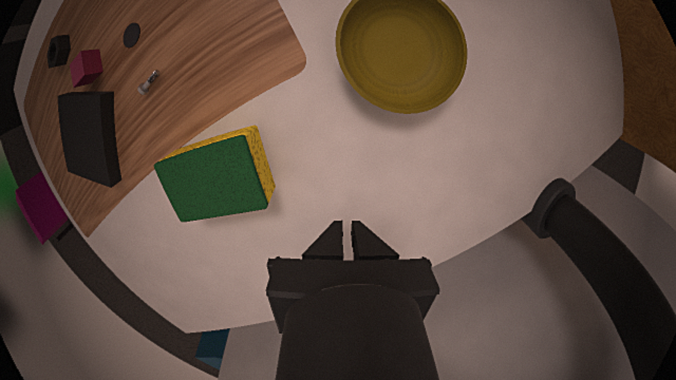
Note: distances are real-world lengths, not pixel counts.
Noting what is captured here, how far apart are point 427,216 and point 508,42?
0.624ft

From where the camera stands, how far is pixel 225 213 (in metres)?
0.16

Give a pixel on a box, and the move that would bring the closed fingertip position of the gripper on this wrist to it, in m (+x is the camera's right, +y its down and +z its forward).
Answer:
(96, 135), offset (-0.247, -0.080, -0.029)

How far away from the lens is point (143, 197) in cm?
19.1

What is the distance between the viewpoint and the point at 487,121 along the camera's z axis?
17.1cm

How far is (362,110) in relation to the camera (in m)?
0.17

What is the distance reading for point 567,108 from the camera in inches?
6.24

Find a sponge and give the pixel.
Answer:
[218,176]

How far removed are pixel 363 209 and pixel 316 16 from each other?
167mm

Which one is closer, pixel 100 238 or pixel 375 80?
pixel 375 80

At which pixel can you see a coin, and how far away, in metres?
(133,36), 0.111 metres

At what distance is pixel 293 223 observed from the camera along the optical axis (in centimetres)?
21.3

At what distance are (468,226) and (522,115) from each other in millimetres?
135

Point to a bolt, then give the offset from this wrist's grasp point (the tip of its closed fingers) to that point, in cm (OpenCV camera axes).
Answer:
(146,87), offset (-17.0, -11.4, -2.8)

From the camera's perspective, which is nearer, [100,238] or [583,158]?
[583,158]

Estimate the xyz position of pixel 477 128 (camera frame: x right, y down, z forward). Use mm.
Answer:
(126, -56, 174)

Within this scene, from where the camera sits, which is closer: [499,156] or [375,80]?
[375,80]

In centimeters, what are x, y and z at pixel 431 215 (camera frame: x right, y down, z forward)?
(9.4, 2.6, 21.6)

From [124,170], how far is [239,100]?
0.551 ft

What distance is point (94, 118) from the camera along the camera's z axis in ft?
0.40

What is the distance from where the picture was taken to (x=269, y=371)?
341mm

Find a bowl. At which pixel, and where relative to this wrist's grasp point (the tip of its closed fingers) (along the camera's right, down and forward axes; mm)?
(401, 53), offset (40, -126, -19)
